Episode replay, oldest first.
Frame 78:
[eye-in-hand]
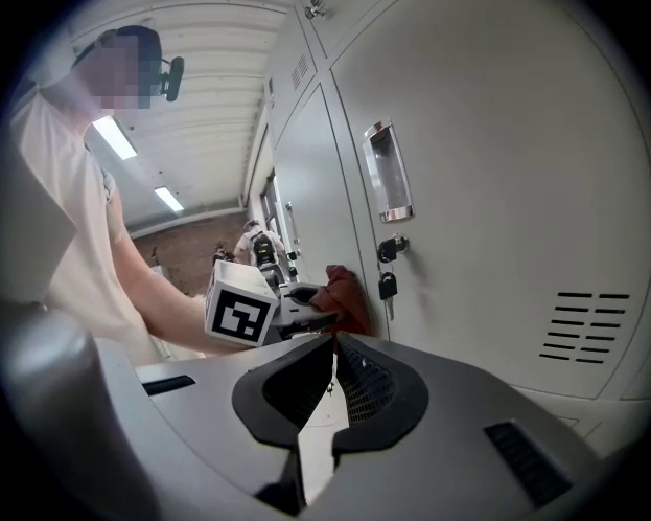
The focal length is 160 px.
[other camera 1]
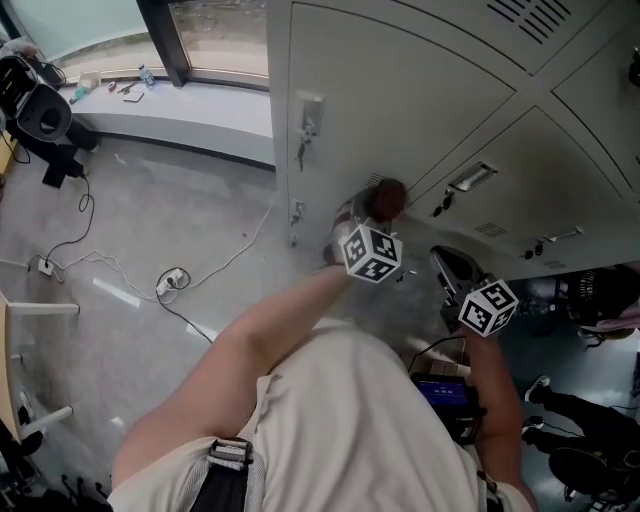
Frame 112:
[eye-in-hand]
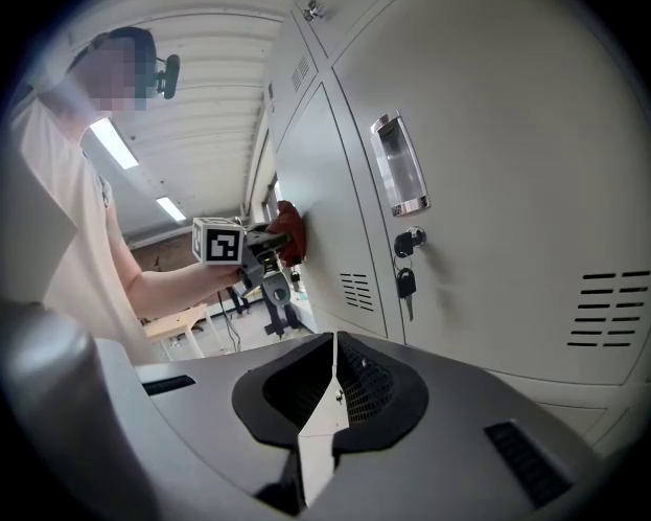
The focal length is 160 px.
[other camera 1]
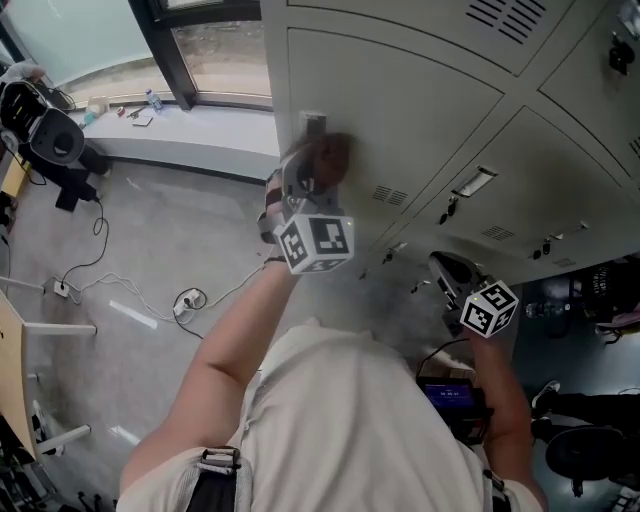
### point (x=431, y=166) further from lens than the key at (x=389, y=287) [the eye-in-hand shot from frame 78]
no

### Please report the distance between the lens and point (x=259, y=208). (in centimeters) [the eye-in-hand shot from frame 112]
343.7

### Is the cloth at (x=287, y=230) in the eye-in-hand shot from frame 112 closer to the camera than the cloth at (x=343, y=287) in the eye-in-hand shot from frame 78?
no

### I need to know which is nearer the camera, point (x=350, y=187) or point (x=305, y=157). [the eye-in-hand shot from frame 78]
point (x=350, y=187)

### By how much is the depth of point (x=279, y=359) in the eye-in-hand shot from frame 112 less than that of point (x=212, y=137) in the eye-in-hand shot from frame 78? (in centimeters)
146.1

